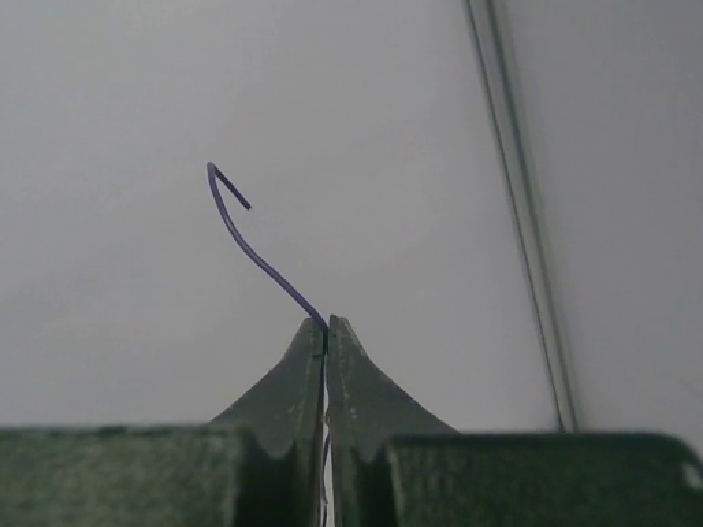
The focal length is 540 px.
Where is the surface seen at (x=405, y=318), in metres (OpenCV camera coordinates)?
(0.072, 0.074, 0.724)

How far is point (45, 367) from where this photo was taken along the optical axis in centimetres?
62.6

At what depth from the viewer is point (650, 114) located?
0.446 m

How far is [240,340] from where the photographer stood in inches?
26.63

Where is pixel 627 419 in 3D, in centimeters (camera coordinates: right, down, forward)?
(35.5, 20.1, 69.7)

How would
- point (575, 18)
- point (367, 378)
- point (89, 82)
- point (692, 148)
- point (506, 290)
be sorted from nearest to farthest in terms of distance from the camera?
point (367, 378), point (692, 148), point (575, 18), point (89, 82), point (506, 290)

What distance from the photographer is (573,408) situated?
0.856 metres

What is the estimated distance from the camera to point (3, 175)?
0.531 m

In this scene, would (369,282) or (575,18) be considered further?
(369,282)

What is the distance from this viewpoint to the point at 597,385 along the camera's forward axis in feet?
2.444

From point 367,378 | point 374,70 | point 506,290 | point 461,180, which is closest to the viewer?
point 367,378

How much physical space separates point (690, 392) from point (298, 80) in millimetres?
512

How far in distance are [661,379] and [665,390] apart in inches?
0.49

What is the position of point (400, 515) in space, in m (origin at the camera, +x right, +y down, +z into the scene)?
(0.003, 0.015, 0.031)

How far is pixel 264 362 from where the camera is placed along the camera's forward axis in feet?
2.292

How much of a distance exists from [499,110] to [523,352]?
0.369 metres

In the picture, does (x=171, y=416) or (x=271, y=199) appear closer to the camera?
(x=271, y=199)

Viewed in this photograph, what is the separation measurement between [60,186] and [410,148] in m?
0.389

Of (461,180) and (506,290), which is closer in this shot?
(461,180)

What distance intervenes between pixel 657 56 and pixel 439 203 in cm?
29.2

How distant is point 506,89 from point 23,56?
0.503m

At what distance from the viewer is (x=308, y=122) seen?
589 mm

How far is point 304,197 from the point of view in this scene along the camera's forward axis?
2.038 ft
